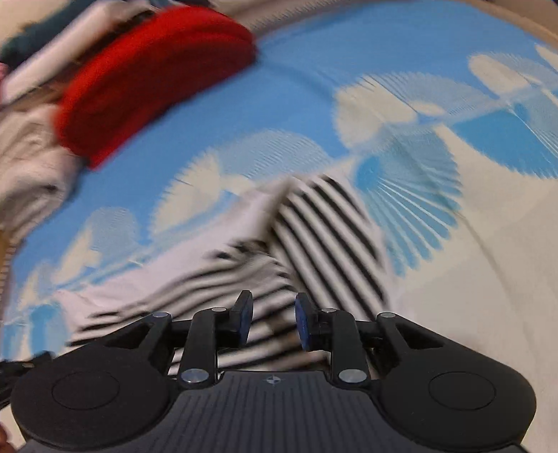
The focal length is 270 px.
Q1. depth of the surface at [371, 218]
(in cm)
A1. Approximately 26.1 cm

Q2. What depth does the camera see the surface at [236, 27] at? (in cm)
A2. Approximately 52.3 cm

Q3. What's the z-distance of the surface at [356, 234] from the camera? (in cm)
A3. Approximately 25.7 cm

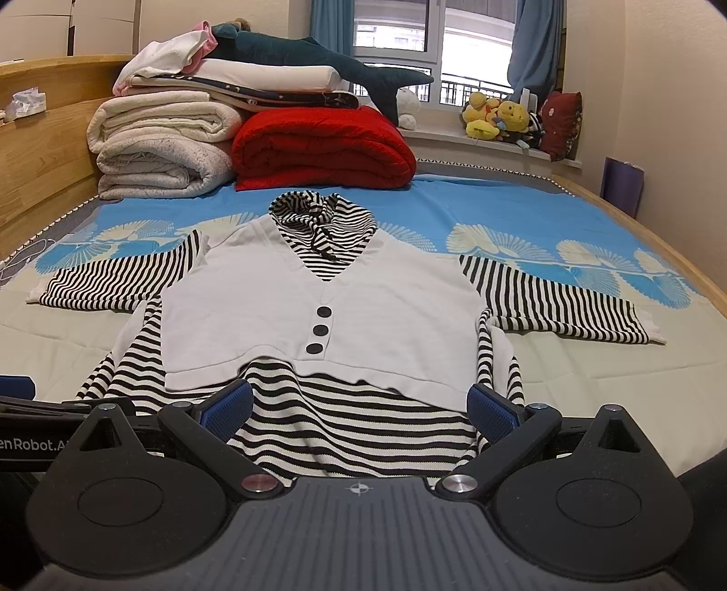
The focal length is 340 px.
Q4. depth of the surface at [492, 224]
(in cm)
A4. Approximately 82.5 cm

Q5. What depth does the camera see the surface at [344, 176] at? (in cm)
A5. Approximately 100.5 cm

Q6. What's the z-distance of the surface at [548, 362] from the camera? (in cm)
A6. Approximately 40.1 cm

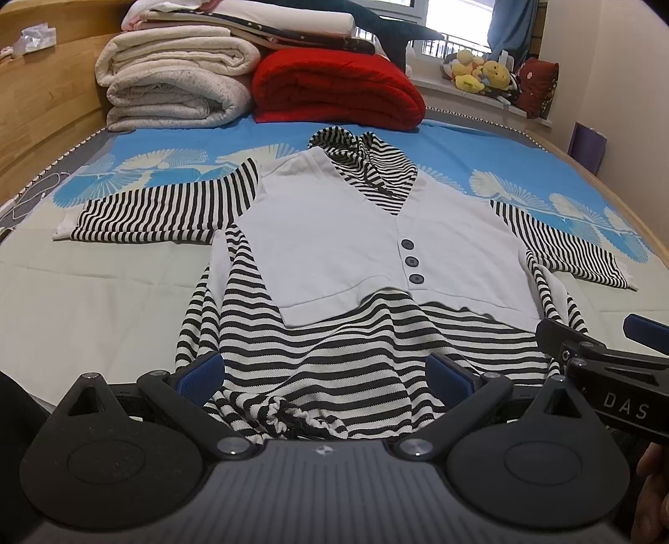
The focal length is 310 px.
Q7. depth of the surface at [430, 79]
(in cm)
A7. Approximately 142.1 cm

Q8. What depth does the camera see the surface at [135, 182] at? (in cm)
A8. Approximately 57.1 cm

Q9. What's the z-distance of the surface at [511, 159] from the camera? (in cm)
A9. Approximately 92.7 cm

